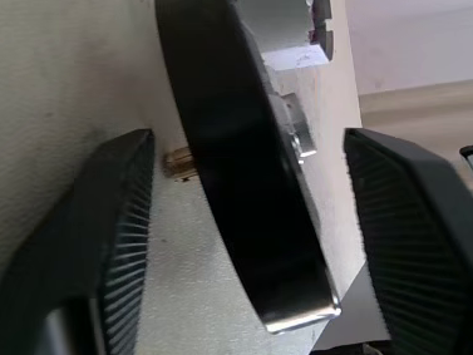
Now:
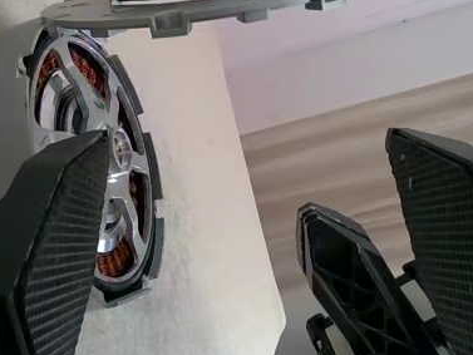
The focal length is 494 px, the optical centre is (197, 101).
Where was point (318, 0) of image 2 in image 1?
moved
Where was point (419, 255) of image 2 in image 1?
on the gripper
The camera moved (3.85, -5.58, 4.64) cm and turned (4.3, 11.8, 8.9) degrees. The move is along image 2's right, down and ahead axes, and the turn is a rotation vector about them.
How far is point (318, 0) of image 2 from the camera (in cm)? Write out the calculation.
Match in image 1: it moved, so can't triangulate
Depth ≈ 10.7 cm
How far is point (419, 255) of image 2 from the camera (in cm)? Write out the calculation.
Match in image 1: it moves with the camera, so can't triangulate
Depth ≈ 9.6 cm
